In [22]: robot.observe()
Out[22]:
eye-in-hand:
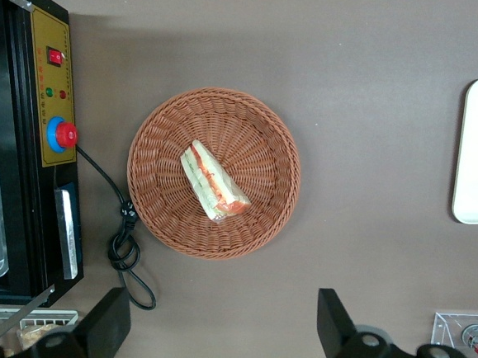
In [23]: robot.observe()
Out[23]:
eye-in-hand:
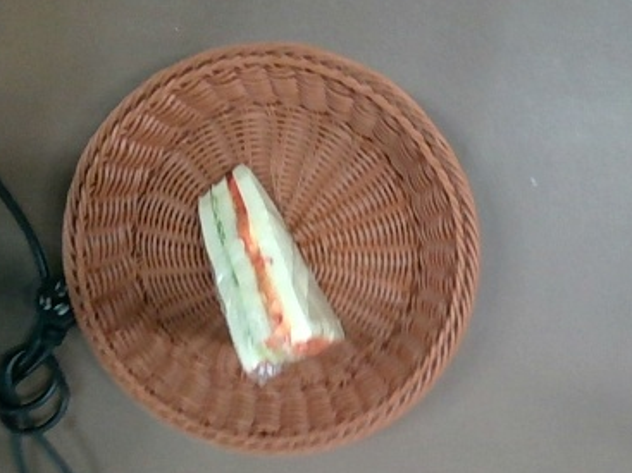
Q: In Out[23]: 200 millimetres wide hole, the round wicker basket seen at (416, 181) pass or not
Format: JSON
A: {"estimate": false}
